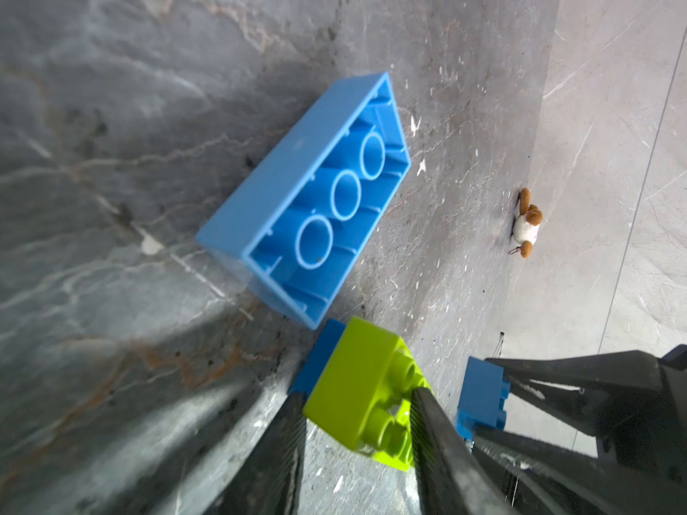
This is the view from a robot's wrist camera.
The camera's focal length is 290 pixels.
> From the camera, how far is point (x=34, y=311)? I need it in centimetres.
It's roughly 5.3 centimetres from the lens.
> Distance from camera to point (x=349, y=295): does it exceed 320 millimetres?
No
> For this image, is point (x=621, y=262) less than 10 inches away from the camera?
No
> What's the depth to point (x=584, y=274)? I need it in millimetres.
560 millimetres.
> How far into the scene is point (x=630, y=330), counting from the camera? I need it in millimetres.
Maybe 534 millimetres.
